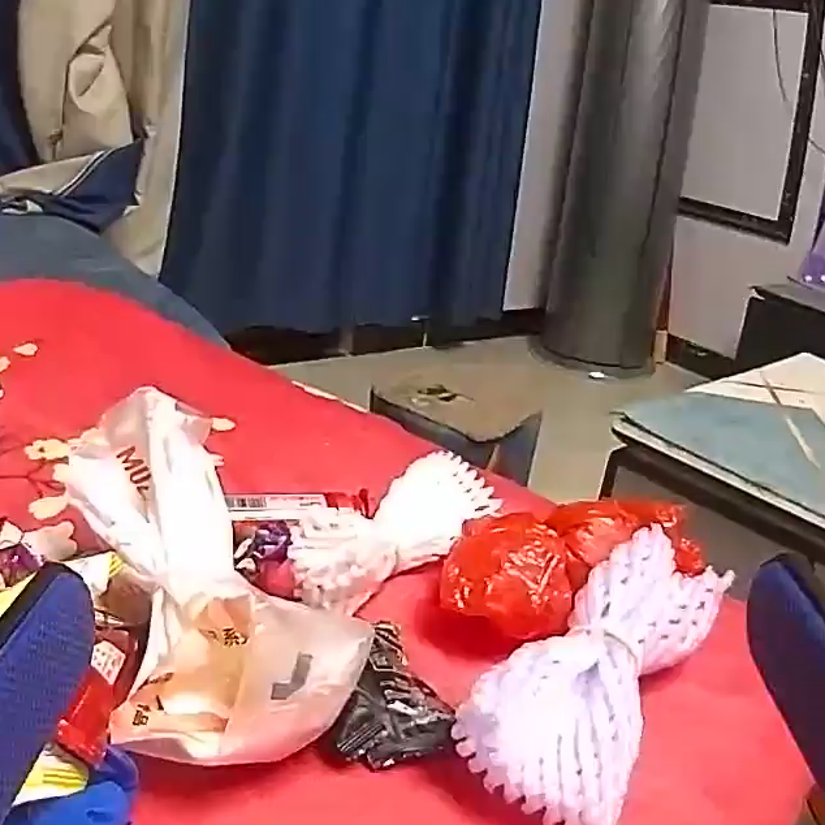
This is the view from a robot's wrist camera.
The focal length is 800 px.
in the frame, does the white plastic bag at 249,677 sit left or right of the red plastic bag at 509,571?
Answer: Left
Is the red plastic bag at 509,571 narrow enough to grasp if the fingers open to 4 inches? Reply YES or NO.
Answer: YES
